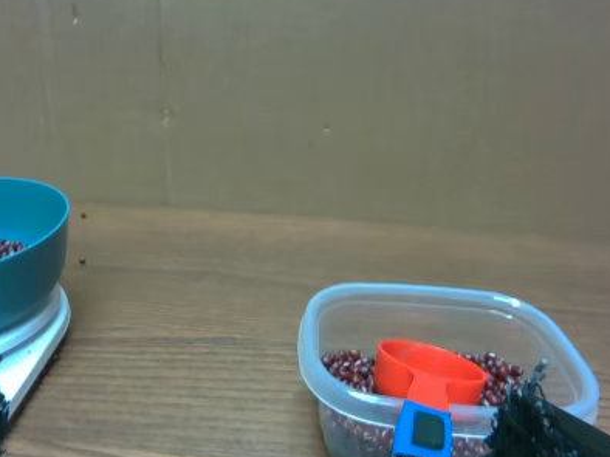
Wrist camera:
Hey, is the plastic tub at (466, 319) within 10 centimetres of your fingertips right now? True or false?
False.
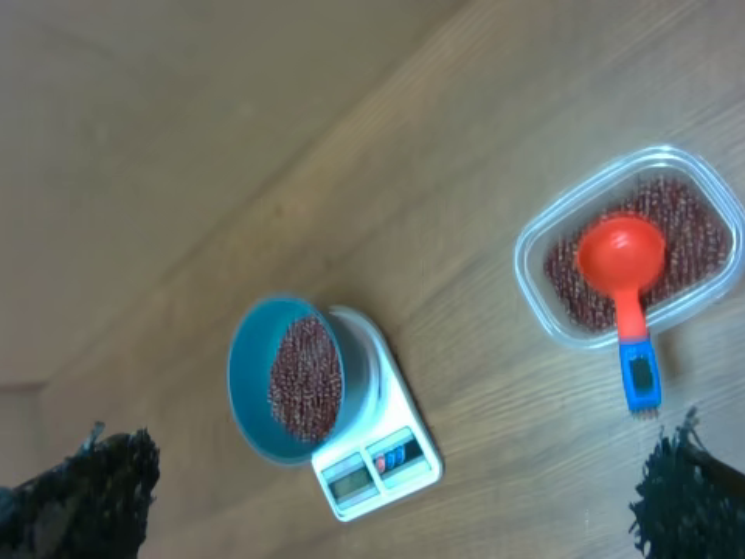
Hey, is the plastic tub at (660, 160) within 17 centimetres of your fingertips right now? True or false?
False.
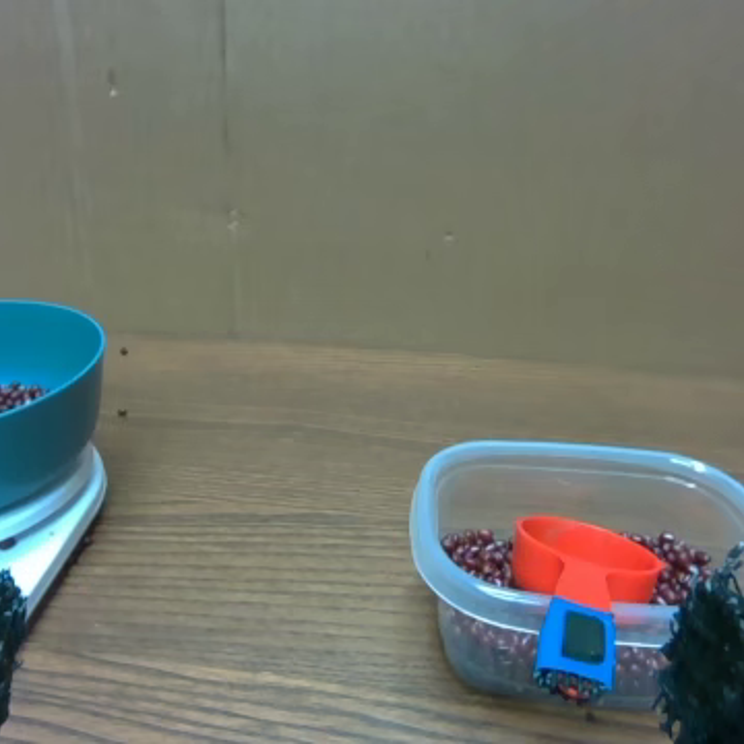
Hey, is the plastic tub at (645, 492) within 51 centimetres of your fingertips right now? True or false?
True.
